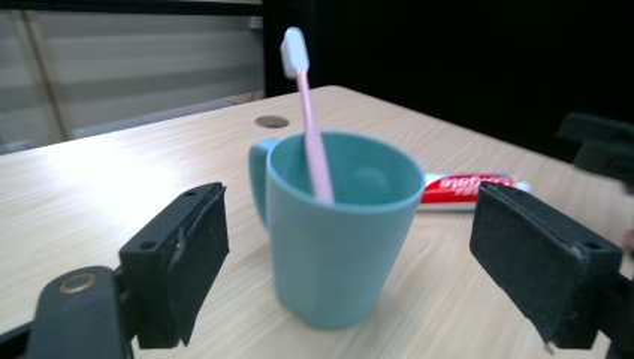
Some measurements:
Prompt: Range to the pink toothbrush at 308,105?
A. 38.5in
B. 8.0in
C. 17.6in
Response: B.

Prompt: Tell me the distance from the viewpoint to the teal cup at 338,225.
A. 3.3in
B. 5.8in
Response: B.

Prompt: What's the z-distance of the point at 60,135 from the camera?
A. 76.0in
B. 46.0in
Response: B.

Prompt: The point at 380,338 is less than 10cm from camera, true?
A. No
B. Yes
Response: A.

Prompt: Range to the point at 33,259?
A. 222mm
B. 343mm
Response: A.

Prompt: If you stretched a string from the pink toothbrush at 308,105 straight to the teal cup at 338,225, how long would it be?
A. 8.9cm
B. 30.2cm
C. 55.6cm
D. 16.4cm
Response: A.

